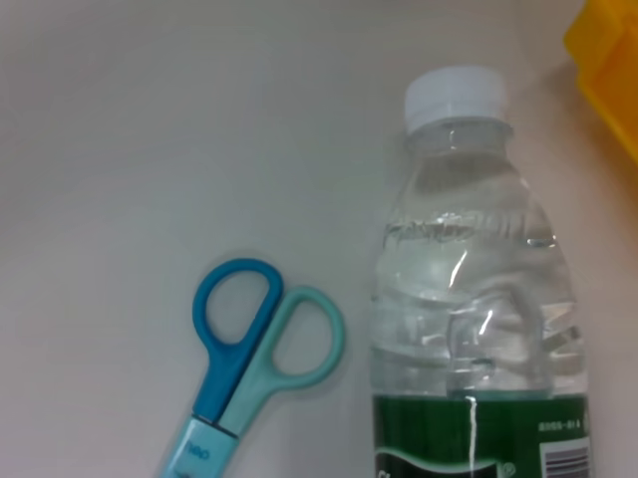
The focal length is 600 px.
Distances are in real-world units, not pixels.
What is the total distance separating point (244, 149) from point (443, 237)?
84 mm

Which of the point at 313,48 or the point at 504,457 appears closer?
the point at 504,457

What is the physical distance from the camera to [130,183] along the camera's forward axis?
218 millimetres

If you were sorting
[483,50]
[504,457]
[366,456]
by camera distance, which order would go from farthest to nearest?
[483,50], [366,456], [504,457]

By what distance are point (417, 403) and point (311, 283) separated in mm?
66

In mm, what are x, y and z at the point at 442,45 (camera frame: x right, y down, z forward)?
(44, -73, 227)

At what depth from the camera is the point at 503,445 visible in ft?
0.480

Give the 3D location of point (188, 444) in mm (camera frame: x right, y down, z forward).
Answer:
(-44, 66, 195)

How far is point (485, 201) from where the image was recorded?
17.8 cm

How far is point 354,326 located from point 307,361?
2.0cm

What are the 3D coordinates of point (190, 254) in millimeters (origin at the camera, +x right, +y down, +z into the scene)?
(-47, 5, 212)

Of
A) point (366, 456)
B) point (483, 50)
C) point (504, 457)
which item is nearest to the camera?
point (504, 457)

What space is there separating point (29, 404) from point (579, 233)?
195 millimetres

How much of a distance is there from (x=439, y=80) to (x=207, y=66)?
90mm

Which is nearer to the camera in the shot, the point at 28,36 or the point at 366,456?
the point at 366,456

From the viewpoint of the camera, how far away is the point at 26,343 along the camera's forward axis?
206 millimetres

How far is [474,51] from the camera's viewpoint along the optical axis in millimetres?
227

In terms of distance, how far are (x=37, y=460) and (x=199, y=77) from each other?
0.471ft

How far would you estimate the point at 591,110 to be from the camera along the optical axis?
0.725 feet

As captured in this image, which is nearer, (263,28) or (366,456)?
(366,456)

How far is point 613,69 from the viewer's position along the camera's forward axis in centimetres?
18.1

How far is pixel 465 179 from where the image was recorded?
0.602 feet

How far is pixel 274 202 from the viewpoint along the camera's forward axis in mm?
216
